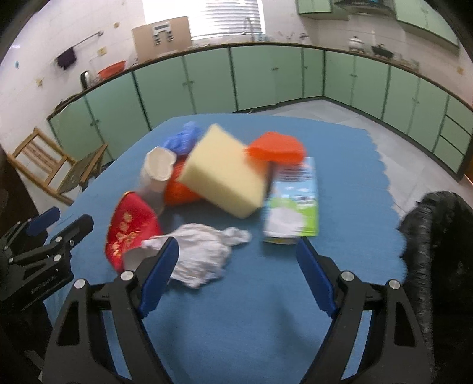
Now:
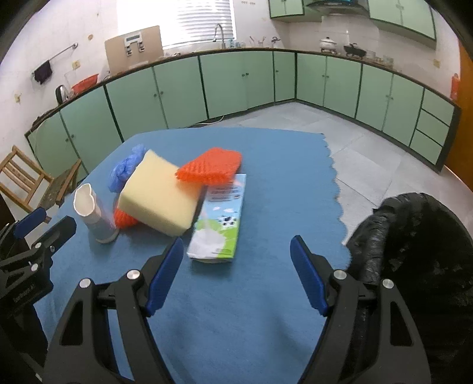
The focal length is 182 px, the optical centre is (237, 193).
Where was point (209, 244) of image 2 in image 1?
[288, 223]
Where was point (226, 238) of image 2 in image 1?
[306, 216]
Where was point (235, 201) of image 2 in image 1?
[308, 182]
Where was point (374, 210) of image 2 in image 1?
[418, 203]
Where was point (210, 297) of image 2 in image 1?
[284, 280]
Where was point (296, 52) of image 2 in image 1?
[324, 50]
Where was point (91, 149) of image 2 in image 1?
[117, 134]
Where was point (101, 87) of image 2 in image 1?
[129, 73]
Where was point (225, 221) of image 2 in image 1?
[301, 201]
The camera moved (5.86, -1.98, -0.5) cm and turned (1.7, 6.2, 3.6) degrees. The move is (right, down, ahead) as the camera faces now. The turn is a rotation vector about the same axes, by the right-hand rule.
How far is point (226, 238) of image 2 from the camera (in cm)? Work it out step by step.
Same point in image 1: (306, 216)
Lens distortion: small
With the camera's turn undone = (306, 216) rotated by (-1.7, -6.2, -3.6) degrees = (286, 217)
Shift in x = 286 - 226 = 60 px
Pixels from centre = 286 - 237 = 49 px
Depth = (focal length * move right - pixels from centre * move ahead) / shift = (182 * 5.86 - 49 * (-0.5)) / 60 = (1066.52 - (-24.5)) / 60 = 1091.02 / 60 = 18.2 cm
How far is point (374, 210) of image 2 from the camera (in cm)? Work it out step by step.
Same point in image 1: (418, 203)
Lens distortion: too large to triangulate
Depth by eye ≈ 19.9 cm
